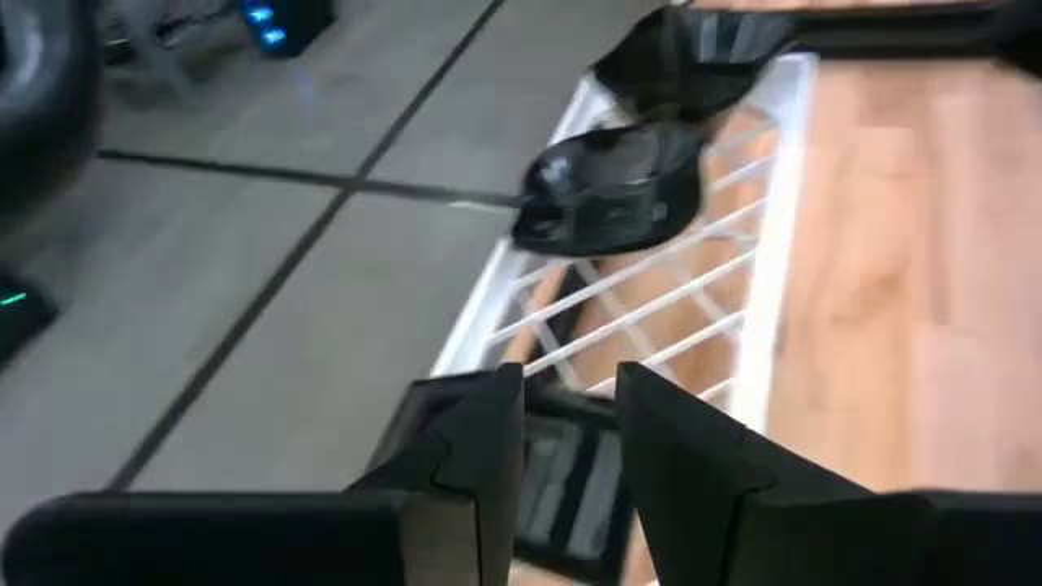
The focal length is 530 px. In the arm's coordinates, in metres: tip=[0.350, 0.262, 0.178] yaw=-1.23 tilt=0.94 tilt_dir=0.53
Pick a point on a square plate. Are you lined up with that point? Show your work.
Square plate: pixel (562, 490)
Going straight down, the gripper lands at: (620, 488)
Offset right in the picture ≈ -0.020 m
Offset up in the picture ≈ 0.000 m
Picture right, in the arm's axes = (cos(yaw), sin(yaw)) = (cos(-1.23), sin(-1.23)) = (0.334, -0.942)
Picture up, in the arm's axes = (-sin(yaw), cos(yaw)) = (0.942, 0.334)
Move = offset right · picture right + offset up · picture up = -0.020 · (0.334, -0.942) + 0.000 · (0.942, 0.334) = (-0.007, 0.019) m
Goal = tip + move = (0.350, 0.262) + (-0.007, 0.019) = (0.343, 0.281) m
Length of the move = √((-0.007)² + 0.019²) = 0.02025 m
Lined up (within 0.02 m)? 0.02025 ≥ 0.02, so no
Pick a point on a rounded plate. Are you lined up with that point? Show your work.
Rounded plate: pixel (611, 188)
Going straight down, the gripper lands at: (620, 488)
Offset right in the picture ≈ 0.010 m
Offset up in the picture ≈ 0.144 m
Picture right, in the arm's axes = (cos(yaw), sin(yaw)) = (cos(-1.23), sin(-1.23)) = (0.334, -0.942)
Picture up, in the arm's axes = (-sin(yaw), cos(yaw)) = (0.942, 0.334)
Move = offset right · picture right + offset up · picture up = 0.010 · (0.334, -0.942) + 0.144 · (0.942, 0.334) = (0.139, 0.039) m
Goal = tip + move = (0.350, 0.262) + (0.139, 0.039) = (0.489, 0.301) m
Length of the move = √(0.139² + 0.039²) = 0.144 m
Lined up (within 0.02 m)? 0.144 ≥ 0.02, so no
